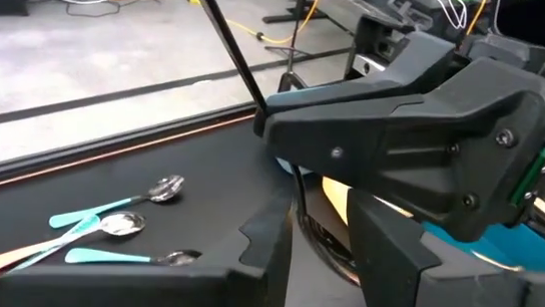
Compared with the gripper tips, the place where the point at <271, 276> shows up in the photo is lower.
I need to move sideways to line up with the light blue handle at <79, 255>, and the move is 26.3 cm left.
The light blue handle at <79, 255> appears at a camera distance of 38.8 cm.
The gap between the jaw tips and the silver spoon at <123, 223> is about 39.9 cm.
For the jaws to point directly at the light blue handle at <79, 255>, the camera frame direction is down.
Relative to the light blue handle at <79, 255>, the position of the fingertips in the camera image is higher.
